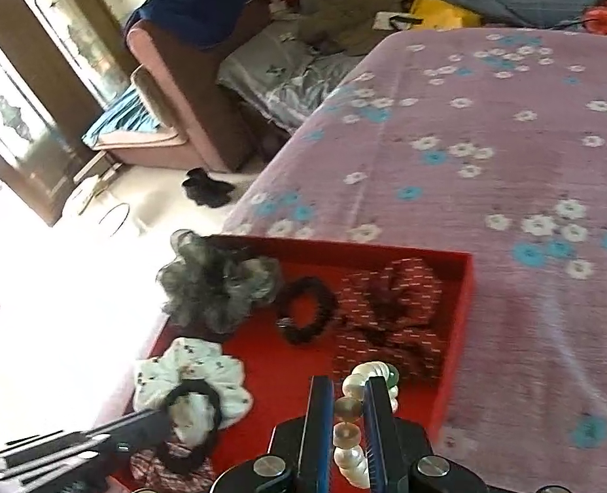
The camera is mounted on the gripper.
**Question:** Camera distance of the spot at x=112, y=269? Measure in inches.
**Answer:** It's about 79.6 in away.

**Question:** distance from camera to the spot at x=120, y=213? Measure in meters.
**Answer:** I'd say 2.395 m.

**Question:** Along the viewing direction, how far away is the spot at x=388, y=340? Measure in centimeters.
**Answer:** Approximately 24.1 cm.

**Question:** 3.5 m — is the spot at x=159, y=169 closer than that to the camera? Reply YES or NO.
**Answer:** YES

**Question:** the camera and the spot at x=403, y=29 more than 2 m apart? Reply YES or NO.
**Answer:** NO

